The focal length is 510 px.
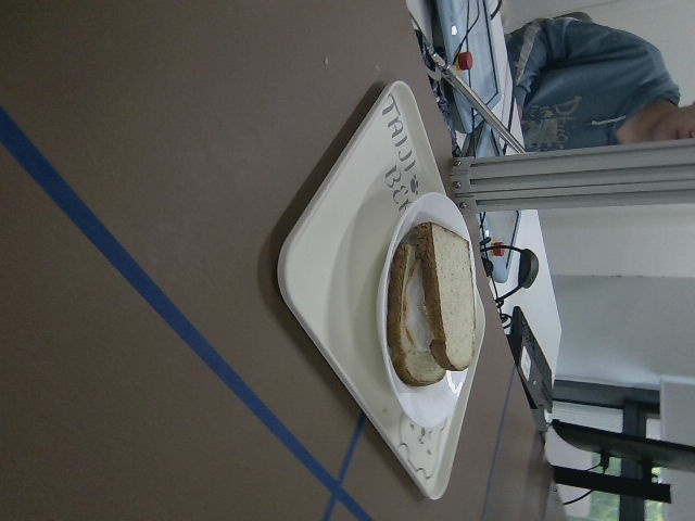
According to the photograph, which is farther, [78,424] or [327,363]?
[327,363]

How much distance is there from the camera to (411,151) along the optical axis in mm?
521

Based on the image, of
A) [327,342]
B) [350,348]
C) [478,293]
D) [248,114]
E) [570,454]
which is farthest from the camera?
[570,454]

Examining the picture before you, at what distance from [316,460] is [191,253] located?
201mm

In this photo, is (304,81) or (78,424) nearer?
(78,424)

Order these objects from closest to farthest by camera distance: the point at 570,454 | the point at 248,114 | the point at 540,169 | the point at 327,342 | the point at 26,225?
the point at 26,225, the point at 248,114, the point at 327,342, the point at 540,169, the point at 570,454

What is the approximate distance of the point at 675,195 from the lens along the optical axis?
520 millimetres

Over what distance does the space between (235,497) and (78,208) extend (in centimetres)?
20.0

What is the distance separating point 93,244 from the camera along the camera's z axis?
238 mm

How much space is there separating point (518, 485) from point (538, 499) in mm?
189

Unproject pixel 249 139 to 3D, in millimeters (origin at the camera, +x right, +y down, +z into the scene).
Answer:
(-63, -79, 323)

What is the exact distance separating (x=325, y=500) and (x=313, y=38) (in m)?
0.359

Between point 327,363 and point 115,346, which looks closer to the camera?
point 115,346

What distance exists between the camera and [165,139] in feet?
0.885

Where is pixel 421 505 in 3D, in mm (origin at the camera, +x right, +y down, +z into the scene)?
(82, 270, 563)

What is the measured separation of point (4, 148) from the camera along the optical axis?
0.205m

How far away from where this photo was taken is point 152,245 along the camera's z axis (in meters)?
0.265

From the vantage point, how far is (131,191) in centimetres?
25.4

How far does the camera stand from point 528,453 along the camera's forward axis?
98.3cm

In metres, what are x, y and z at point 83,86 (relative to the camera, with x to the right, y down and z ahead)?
(-0.121, -0.081, 0.231)

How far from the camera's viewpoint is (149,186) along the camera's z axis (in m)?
0.262

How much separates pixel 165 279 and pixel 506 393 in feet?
2.354

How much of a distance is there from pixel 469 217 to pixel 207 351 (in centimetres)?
43.3
